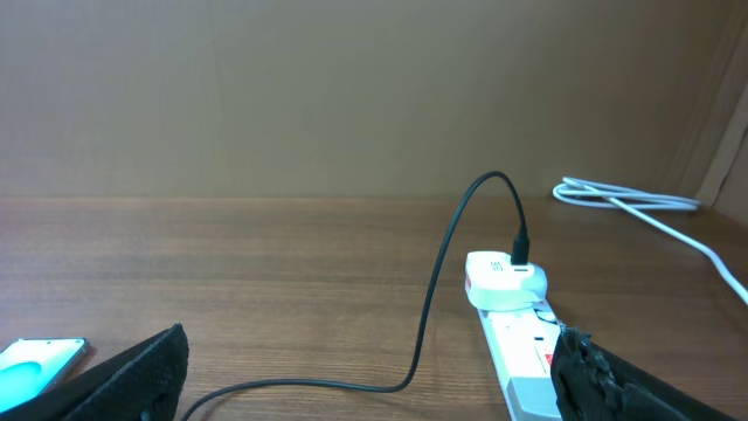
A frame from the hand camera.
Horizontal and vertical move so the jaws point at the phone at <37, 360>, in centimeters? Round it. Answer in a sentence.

Go 28 cm to the left and 17 cm down.

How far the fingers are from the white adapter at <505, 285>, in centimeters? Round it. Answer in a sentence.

That's about 26 cm.

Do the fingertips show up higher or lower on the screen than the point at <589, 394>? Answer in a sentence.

In the picture, the fingertips appear higher than the point at <589, 394>.

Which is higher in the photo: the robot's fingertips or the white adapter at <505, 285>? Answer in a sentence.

The white adapter at <505, 285> is higher in the photo.

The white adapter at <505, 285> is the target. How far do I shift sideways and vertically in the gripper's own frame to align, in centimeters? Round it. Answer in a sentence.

The in-plane displacement from the gripper axis to the white adapter at <505, 285> amounts to 12 cm to the right and 13 cm down.

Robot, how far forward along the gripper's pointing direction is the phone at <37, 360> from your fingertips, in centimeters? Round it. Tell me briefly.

About 16 cm along the axis.

